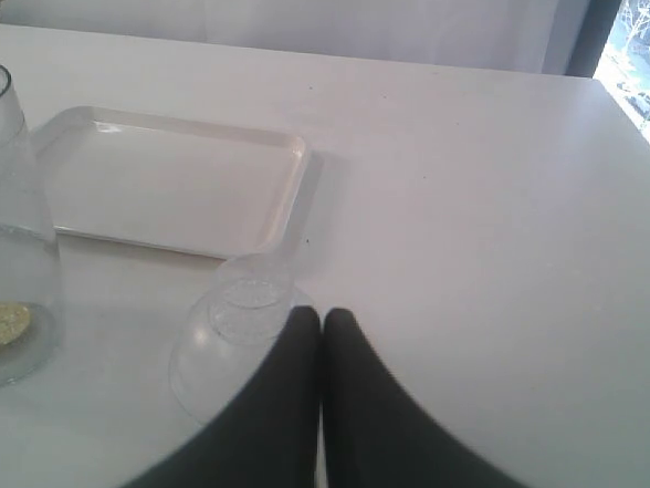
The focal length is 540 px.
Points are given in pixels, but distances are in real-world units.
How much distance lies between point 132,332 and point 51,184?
184 millimetres

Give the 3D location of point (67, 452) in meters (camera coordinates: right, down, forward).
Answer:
(-0.127, 0.102, 0.274)

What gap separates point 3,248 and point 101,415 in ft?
0.324

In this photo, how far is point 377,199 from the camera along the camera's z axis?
1.500 ft

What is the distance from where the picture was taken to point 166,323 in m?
0.339

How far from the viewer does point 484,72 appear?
695 mm

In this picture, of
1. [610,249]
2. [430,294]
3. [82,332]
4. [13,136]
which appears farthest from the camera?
[610,249]

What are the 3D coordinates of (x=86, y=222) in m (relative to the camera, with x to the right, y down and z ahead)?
(-0.179, -0.016, 0.407)

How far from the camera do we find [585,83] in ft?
2.240

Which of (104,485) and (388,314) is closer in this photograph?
(104,485)

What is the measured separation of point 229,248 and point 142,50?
1.382ft

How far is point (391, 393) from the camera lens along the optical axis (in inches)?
3.31

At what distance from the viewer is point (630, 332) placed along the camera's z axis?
0.359 metres

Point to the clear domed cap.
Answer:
[234, 336]

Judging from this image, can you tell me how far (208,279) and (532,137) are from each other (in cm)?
37.3

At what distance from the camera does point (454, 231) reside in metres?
0.429

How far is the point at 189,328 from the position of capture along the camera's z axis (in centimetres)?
30.4

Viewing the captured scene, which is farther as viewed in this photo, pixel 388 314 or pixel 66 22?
pixel 66 22
